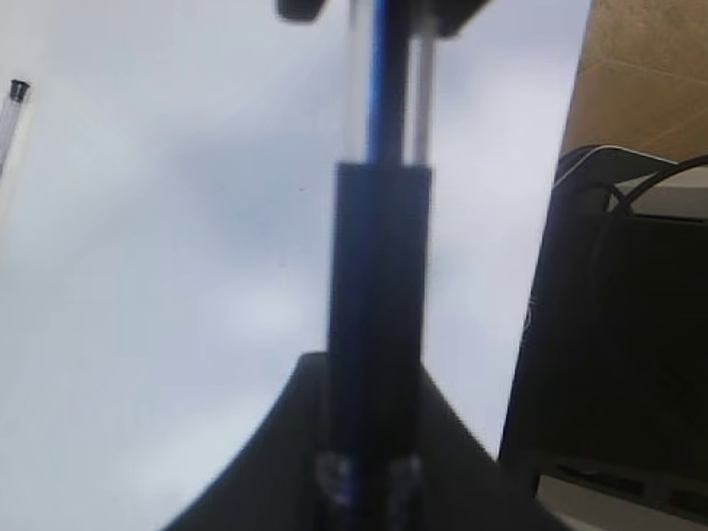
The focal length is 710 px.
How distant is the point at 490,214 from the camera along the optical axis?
0.324 meters

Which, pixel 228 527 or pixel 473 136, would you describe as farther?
pixel 473 136

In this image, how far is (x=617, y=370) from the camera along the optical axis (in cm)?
66.9

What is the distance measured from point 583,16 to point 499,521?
31.1cm

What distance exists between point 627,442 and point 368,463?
62.1cm

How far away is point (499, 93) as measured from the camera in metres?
0.329

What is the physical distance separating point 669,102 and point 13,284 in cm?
102.3

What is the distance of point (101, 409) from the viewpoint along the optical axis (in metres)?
0.317

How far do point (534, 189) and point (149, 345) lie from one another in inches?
7.33

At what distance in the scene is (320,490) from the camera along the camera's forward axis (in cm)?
8.1

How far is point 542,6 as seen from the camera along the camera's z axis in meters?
0.333

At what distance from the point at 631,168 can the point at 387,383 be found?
0.873 meters

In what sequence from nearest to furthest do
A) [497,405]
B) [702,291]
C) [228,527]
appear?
[228,527] < [497,405] < [702,291]

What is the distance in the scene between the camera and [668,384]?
61.8 cm

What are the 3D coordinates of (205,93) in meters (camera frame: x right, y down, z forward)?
(-0.069, -0.080, 0.329)

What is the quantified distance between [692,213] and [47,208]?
61.9 centimetres

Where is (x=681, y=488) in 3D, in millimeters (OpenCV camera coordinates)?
(273, 184, 618)

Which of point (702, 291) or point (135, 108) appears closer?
point (135, 108)

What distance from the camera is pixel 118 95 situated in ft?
1.082

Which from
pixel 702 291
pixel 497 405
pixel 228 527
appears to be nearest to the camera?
pixel 228 527

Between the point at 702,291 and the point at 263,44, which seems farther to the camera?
the point at 702,291

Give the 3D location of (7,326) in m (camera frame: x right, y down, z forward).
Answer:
(-0.154, 0.027, 0.321)

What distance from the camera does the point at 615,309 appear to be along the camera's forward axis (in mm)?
690
